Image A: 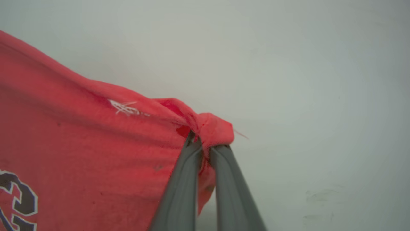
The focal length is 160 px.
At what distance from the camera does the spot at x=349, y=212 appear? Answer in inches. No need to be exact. About 16 in.
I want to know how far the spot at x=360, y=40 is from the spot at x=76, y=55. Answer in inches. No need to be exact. Approximately 26 in.
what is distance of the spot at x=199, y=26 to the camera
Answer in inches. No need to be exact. Roughly 14 in.
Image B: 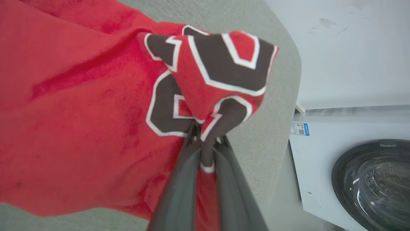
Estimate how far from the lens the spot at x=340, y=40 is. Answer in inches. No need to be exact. About 19 in.
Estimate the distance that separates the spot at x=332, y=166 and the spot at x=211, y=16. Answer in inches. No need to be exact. 36 in or so.
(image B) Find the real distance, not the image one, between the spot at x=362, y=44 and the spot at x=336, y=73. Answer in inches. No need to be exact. It comes to 5 in.
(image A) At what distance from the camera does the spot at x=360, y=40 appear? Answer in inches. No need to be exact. The depth is 12 in.
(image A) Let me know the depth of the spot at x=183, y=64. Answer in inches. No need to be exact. I'd say 14 in.
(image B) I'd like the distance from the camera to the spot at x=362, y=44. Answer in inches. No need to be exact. Depth: 18 in.
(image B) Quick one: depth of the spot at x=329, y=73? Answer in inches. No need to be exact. That's 23 in.
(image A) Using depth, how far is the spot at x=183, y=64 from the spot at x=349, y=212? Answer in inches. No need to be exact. Roughly 24 in in a straight line.
